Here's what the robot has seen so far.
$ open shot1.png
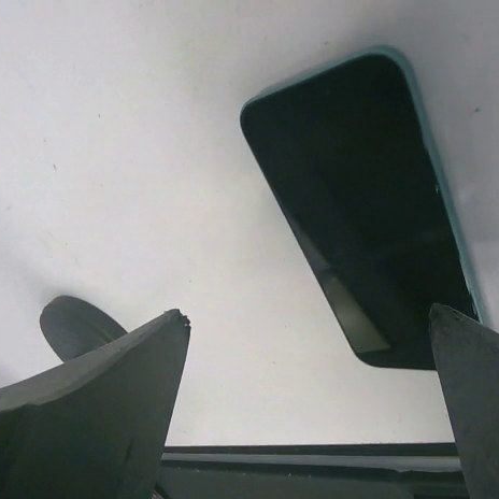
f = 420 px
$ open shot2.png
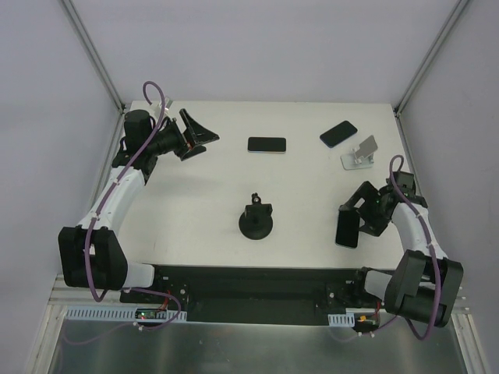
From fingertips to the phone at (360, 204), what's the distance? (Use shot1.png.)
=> About 4.9 cm.
